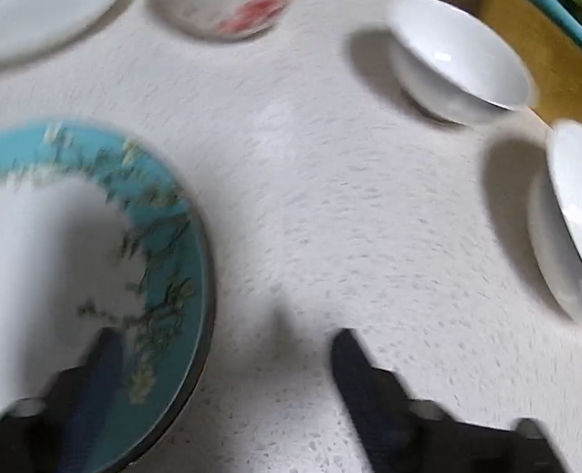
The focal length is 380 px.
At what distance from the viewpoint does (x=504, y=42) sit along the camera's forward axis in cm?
26.3

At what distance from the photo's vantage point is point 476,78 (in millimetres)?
291

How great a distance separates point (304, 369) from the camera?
0.193 metres

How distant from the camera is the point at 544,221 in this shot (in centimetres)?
22.5

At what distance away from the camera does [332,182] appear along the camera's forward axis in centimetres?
24.0

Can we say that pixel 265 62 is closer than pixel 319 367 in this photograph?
No

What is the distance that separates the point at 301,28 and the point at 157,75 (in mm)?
141

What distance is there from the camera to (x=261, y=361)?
190 mm

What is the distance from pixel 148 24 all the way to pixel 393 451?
32.9 centimetres

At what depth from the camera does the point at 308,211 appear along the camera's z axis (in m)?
0.228

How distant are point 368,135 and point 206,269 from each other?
0.161 meters

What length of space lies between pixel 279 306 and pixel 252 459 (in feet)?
0.275

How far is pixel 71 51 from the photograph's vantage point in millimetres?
244

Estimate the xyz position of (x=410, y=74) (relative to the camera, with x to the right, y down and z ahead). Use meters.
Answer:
(0.090, -0.114, 0.246)

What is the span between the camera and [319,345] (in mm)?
200

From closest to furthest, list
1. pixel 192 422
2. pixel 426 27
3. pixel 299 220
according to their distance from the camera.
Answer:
pixel 192 422 < pixel 299 220 < pixel 426 27

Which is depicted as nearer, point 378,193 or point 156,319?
point 156,319

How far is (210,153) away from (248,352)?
122 mm

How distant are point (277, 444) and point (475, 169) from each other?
247 mm

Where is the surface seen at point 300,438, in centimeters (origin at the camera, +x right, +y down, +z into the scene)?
(0.8, 10.5, 17.8)

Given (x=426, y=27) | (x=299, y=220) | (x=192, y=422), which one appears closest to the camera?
(x=192, y=422)

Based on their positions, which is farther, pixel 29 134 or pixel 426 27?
pixel 426 27

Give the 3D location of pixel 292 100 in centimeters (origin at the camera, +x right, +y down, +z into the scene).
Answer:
(0.3, -9.7, 26.0)
